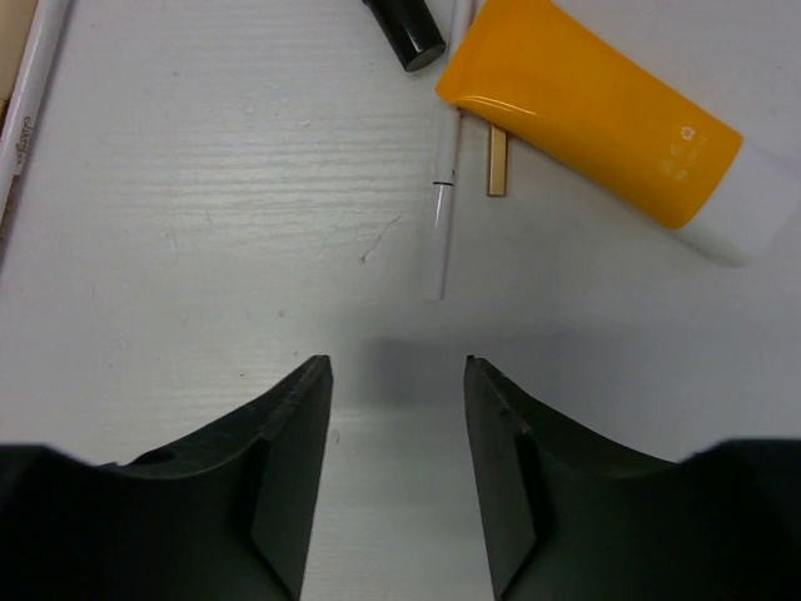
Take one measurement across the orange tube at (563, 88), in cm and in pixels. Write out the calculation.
True size ~ 8.8 cm
Edges: (467, 34), (721, 178)
Size in the image = sqrt((721 - 467)**2 + (178 - 34)**2) = 292 px
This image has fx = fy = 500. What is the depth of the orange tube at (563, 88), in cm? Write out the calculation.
Distance = focal length * true size / size in the image = 500 * 8.8 / 292 = 15.1 cm
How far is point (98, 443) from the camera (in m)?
0.188
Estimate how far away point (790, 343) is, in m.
0.170
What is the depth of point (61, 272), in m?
0.179
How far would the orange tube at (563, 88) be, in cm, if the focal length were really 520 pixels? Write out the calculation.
Distance = focal length * true size / size in the image = 520 * 8.8 / 292 = 15.7 cm
